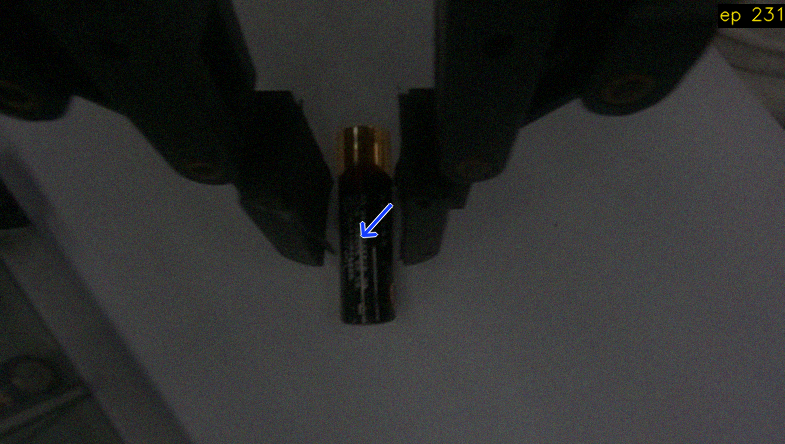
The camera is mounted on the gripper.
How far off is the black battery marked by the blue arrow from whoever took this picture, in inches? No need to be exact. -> 3 inches
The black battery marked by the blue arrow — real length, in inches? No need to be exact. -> 2 inches
